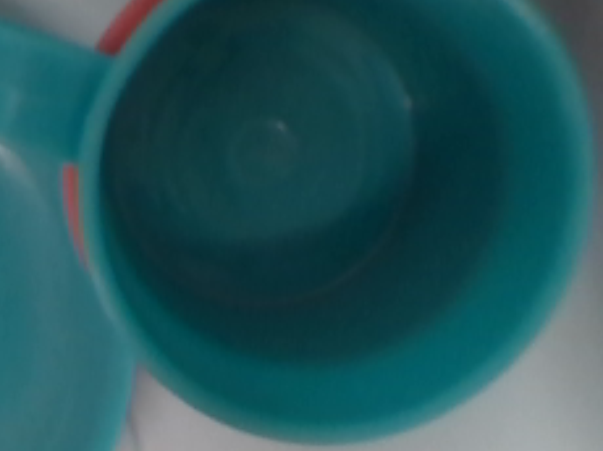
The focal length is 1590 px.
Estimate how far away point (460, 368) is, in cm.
18.6
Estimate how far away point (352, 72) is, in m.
0.21
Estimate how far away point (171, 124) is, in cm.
21.9
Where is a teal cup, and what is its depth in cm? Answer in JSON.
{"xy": [326, 142], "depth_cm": 21.9}
